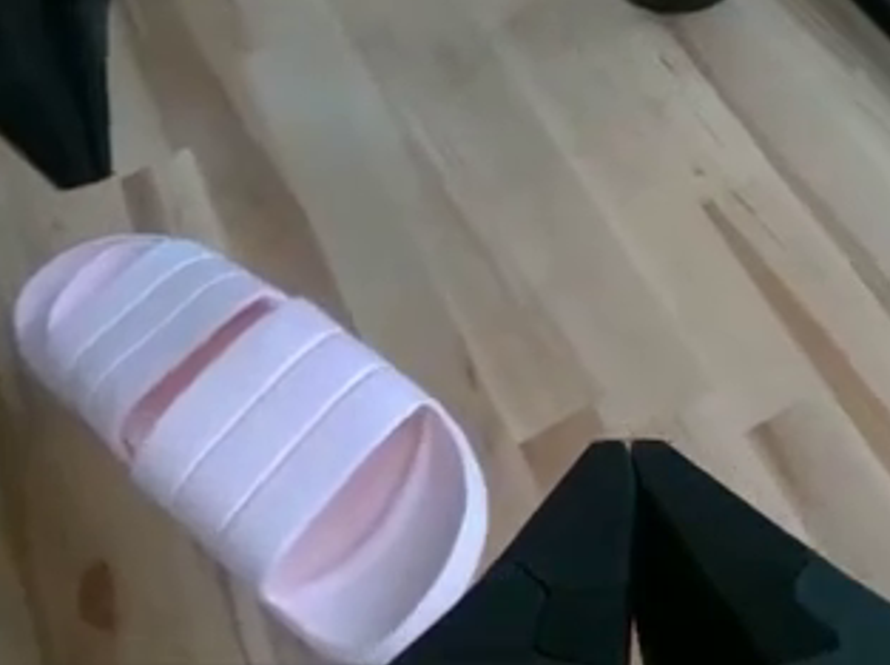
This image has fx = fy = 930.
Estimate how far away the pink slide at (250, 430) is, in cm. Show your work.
True size ≈ 9.2 cm
Opposite edges: (173, 512), (346, 332)
Size in pixels = √((346 − 173)² + (512 − 332)²) = 250 px
Distance = focal length × true size / size in pixels = 930 × 9.2 / 250 = 34.2 cm
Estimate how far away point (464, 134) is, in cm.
51.5
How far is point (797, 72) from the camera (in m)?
0.506
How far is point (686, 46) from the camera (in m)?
0.525
